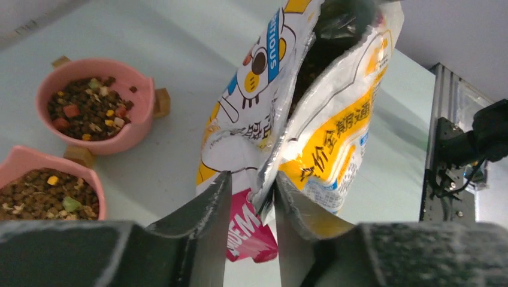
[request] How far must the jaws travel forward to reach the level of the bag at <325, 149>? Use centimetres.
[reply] 1.7 centimetres.
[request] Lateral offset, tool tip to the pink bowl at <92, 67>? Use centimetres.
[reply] Left 21.8 centimetres.
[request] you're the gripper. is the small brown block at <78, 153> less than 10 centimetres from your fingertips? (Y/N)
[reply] N.
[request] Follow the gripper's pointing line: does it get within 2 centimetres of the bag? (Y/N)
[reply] N.
